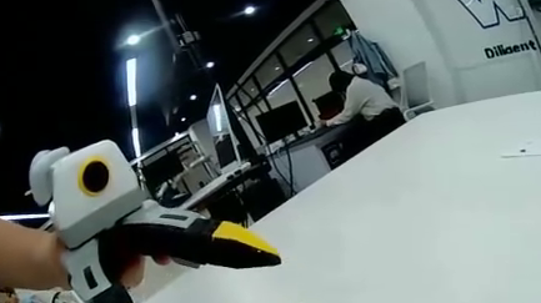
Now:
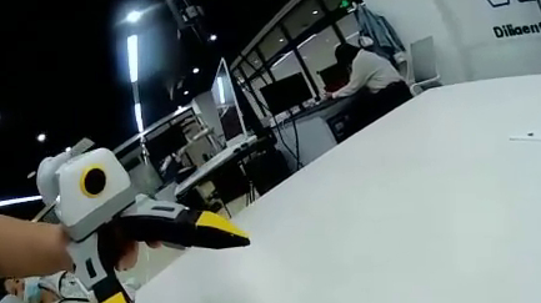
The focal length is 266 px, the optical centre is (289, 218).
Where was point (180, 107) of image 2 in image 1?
[177, 134]
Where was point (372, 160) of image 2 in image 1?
[365, 186]
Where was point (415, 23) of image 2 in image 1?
[408, 48]
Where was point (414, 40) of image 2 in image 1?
[407, 66]
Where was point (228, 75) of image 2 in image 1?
[222, 102]
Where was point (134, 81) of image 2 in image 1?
[132, 105]
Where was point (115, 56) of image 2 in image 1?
[114, 79]
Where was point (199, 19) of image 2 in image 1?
[195, 45]
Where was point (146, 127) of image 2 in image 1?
[144, 153]
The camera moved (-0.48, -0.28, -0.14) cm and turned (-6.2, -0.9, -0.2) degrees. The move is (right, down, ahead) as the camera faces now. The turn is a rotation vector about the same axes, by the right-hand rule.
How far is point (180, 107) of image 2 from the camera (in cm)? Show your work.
In image 1: (177, 134)
Lens distortion: too large to triangulate
Depth by eye: about 452.6 cm
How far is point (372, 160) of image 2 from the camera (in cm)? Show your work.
In image 1: (365, 186)
Lens distortion: small
Without the rotation = (365, 186) rotated by (6.2, 0.9, 0.2) degrees = (371, 156)
Shift in y = 156 - 160 = -4 px, too small to triangulate
Depth by eye: about 46.7 cm
